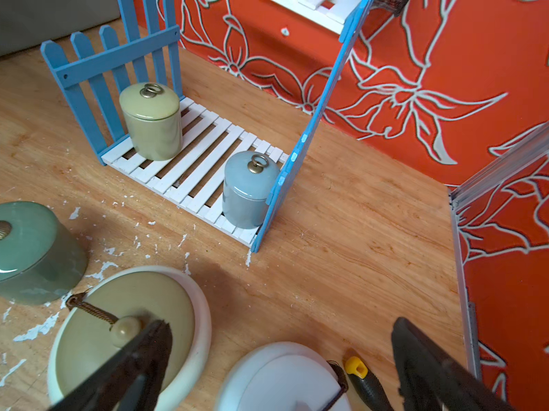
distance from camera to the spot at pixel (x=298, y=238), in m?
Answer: 0.402
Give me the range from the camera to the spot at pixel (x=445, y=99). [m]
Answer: 0.488
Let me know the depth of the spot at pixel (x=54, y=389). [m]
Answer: 0.173
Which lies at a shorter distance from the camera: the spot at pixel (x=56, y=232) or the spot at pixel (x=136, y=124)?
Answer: spot at pixel (x=56, y=232)
